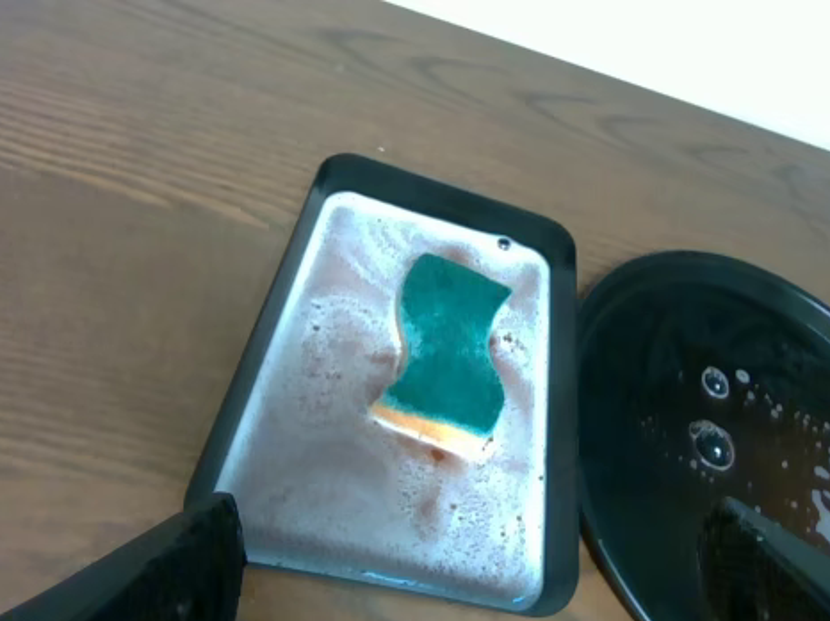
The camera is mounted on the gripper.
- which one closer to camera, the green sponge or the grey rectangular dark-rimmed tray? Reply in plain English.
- The grey rectangular dark-rimmed tray, it seems.
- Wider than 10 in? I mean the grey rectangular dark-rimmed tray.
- No.
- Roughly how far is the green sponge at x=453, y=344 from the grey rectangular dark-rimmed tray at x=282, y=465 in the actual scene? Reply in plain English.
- It comes to 4.6 in.
